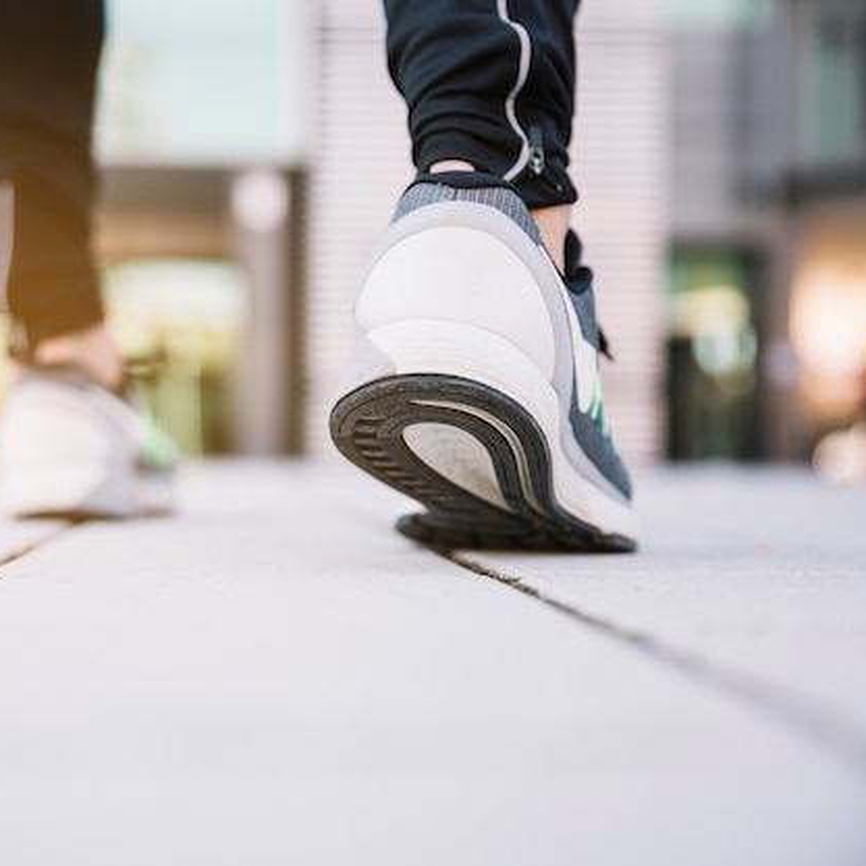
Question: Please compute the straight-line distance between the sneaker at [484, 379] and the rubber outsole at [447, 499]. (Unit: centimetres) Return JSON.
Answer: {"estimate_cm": 8.4}

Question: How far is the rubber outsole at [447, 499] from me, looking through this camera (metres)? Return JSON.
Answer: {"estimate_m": 0.764}

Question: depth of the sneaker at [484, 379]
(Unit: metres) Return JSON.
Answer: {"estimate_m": 0.693}

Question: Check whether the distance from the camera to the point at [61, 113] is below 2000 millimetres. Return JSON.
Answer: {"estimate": true}

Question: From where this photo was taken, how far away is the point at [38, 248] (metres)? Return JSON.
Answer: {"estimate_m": 0.952}

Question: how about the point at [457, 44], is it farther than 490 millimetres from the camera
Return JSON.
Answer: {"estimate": true}

